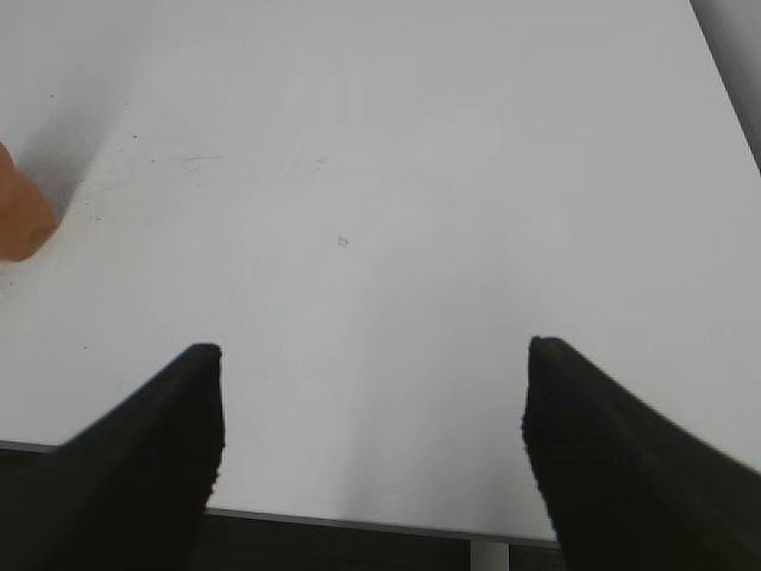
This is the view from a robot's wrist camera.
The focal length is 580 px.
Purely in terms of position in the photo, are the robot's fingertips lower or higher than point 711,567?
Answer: higher
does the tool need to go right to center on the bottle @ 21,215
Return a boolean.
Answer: false
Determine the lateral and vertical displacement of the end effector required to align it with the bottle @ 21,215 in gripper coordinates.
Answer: 23.1 cm left and 6.0 cm down
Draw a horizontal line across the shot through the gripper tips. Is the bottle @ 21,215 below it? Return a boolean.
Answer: false
